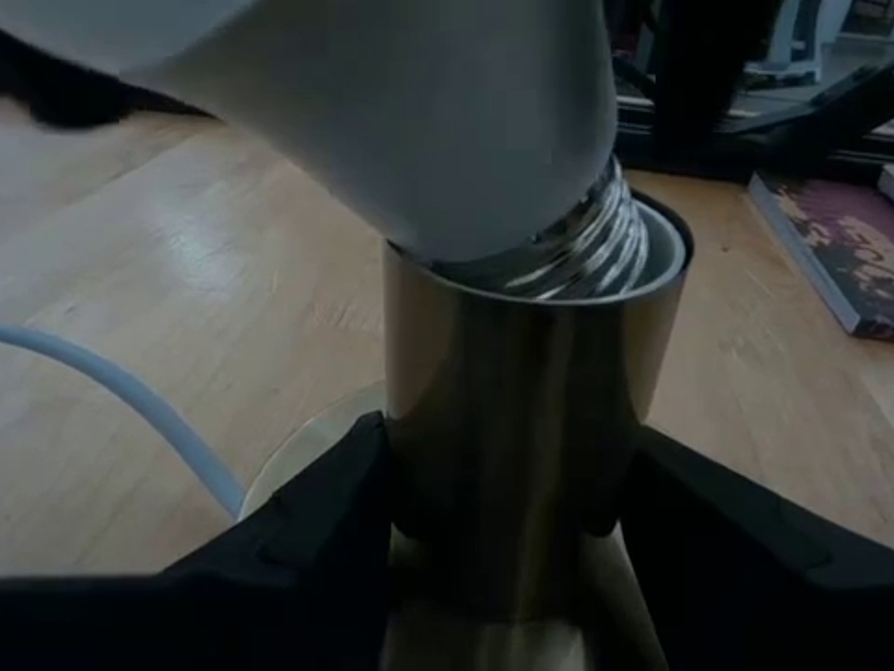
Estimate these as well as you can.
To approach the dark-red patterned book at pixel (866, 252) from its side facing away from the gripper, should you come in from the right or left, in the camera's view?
right
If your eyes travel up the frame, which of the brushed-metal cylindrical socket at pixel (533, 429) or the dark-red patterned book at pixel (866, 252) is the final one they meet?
the dark-red patterned book
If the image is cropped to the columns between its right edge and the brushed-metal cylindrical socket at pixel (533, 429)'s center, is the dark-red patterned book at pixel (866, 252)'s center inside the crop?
yes
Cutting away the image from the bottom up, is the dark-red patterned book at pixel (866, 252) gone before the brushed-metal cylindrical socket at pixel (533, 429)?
no
